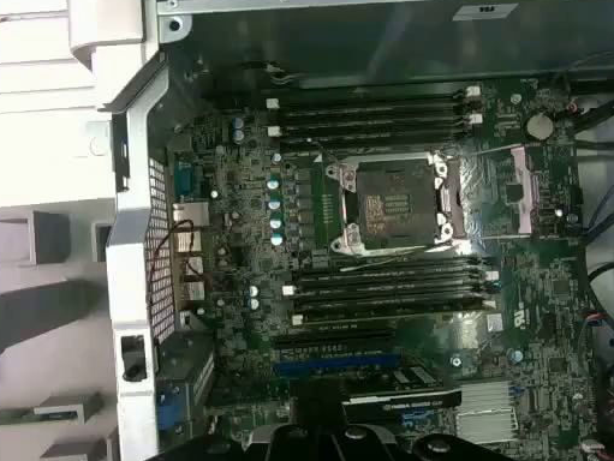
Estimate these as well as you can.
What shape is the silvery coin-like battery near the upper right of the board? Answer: It is round, like a flat disc.
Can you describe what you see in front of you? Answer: I'm looking down into an open metal computer case with a green circuit board inside. The board has a processor socket, long dark memory slots on either side of it, and various connectors and small components. Part of my gripper shows at the bottom edge, and there are pale surfaces and some grey shapes outside the case on the left.
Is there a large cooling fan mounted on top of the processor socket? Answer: No, there isn't.
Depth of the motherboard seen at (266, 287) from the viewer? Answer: 35.6 centimetres.
